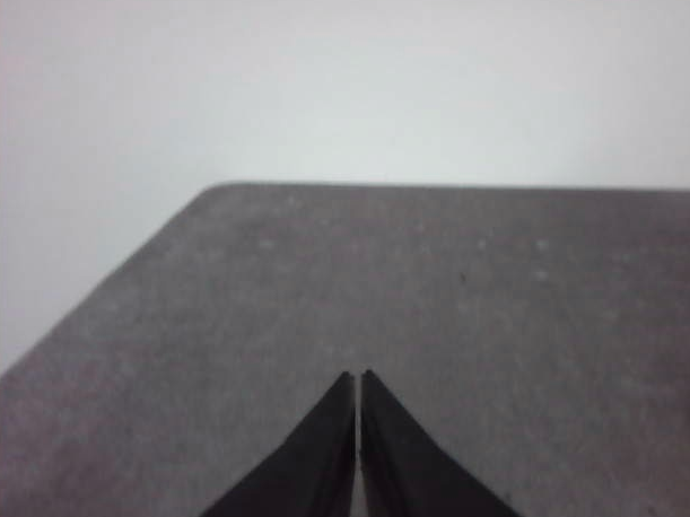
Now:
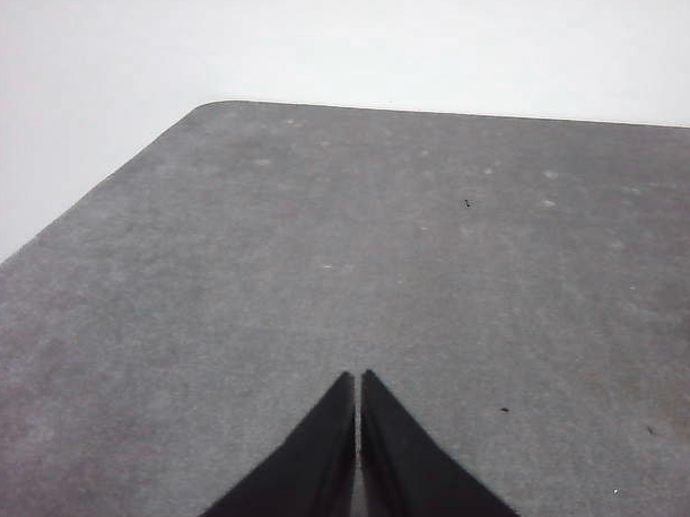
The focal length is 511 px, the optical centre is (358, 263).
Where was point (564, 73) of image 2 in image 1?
[549, 146]
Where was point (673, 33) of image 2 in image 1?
[651, 104]
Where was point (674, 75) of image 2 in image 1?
[656, 142]
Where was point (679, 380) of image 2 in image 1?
[677, 458]
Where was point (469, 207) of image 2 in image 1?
[465, 281]
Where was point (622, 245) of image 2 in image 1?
[616, 316]
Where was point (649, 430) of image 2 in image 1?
[650, 513]
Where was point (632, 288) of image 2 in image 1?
[628, 361]
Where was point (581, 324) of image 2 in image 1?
[578, 402]
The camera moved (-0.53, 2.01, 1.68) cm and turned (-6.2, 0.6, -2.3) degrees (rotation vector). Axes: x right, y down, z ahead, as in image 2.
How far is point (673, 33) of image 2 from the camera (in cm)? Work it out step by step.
Match in image 1: (651, 104)
Lens distortion: small
Without the rotation = (651, 104) rotated by (6.2, -0.6, 2.3) degrees = (663, 55)
Shift in y = 55 − 33 = 22 px
Pixels from centre = 55 − 263 = -208 px
Depth = (focal length × move down − pixels from centre × move ahead) / shift = (511 × 2.01 − (-208) × 1.68) / 22 = (1027.11 − (-349.44)) / 22 = 1376.55 / 22 = 62.6 cm
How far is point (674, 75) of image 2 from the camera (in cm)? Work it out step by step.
Match in image 1: (656, 142)
Lens distortion: small
Without the rotation = (656, 142) rotated by (6.2, -0.6, 2.3) degrees = (664, 95)
Shift in y = 95 − 75 = 20 px
Pixels from centre = 95 − 263 = -168 px
Depth = (focal length × move down − pixels from centre × move ahead) / shift = (511 × 2.01 − (-168) × 1.68) / 20 = (1027.11 − (-282.24)) / 20 = 1309.35 / 20 = 65.5 cm
